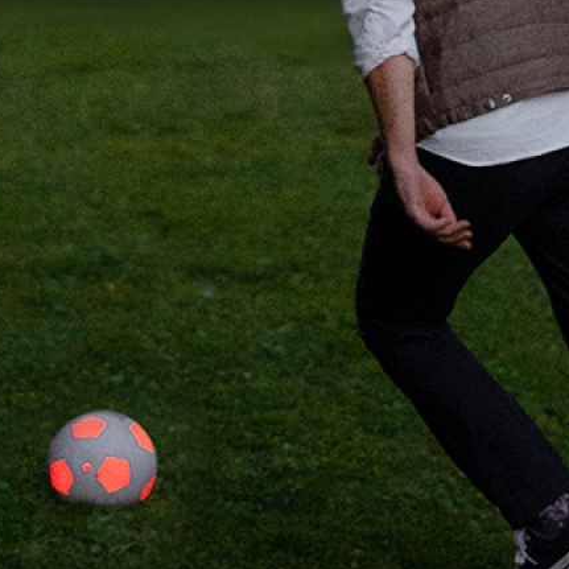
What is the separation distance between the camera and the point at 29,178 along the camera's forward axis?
1061cm

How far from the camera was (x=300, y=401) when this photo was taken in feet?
20.5

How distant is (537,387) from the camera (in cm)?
640

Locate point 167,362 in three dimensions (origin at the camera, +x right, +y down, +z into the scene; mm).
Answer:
(-414, 273, 6785)

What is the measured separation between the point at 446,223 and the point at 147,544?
155cm

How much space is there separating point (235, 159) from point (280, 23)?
9.19 metres

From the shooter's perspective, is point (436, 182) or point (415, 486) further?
point (415, 486)

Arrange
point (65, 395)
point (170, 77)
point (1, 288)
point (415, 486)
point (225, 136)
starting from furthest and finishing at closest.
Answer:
point (170, 77)
point (225, 136)
point (1, 288)
point (65, 395)
point (415, 486)

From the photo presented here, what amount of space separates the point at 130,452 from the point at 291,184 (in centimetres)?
524

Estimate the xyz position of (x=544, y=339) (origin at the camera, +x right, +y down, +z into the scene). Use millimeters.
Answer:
(956, 204, 7018)

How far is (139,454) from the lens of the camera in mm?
5219

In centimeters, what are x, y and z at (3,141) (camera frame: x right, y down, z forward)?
(-174, -88, 1181)

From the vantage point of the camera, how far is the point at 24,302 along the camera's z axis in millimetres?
7735

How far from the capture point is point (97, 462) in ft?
17.0

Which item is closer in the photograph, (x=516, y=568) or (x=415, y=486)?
(x=516, y=568)

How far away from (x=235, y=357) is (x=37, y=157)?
4722 millimetres

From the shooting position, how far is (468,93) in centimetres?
374

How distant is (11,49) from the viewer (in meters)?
16.6

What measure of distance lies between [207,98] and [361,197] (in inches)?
147

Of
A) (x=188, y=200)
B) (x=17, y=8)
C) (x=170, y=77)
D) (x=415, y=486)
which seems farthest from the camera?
(x=17, y=8)

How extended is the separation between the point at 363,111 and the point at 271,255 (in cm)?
448

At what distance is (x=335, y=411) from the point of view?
612 cm
